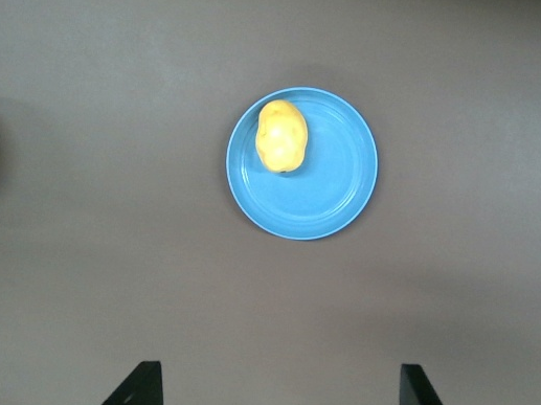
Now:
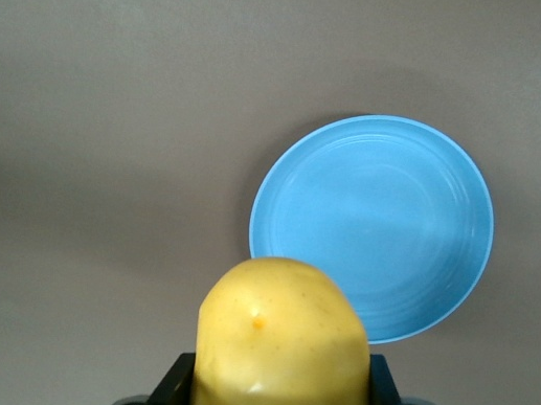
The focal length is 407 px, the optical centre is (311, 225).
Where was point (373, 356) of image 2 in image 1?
on the gripper
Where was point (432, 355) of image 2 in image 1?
[353, 254]
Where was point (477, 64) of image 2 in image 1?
[357, 59]
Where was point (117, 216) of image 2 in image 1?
[143, 161]
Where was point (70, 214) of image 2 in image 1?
[113, 160]
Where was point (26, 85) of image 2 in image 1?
[93, 80]
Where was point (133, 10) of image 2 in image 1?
[158, 36]
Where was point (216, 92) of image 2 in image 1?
[205, 81]
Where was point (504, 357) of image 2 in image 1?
[403, 254]
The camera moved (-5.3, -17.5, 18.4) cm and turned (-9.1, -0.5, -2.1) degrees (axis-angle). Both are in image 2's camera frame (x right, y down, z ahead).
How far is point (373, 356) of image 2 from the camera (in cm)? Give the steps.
In image 1: it moves with the camera, so can't triangulate
Depth by eye ≈ 14.9 cm
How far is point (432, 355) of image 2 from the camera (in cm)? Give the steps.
In image 1: (353, 254)
Lens distortion: small
Without the rotation = (353, 254) rotated by (9.1, 0.5, 2.1) degrees = (357, 191)
Parallax in y = 191 - 355 = -164 px
Pixels from centre = 191 - 225 = -34 px
Depth = (focal length · move down - pixels from centre · move ahead) / parallax = (407 · (-17.5) - (-34) · 18.4) / (-164) = (-7122.5 - (-625.6)) / (-164) = -6496.9 / (-164) = 39.6 cm
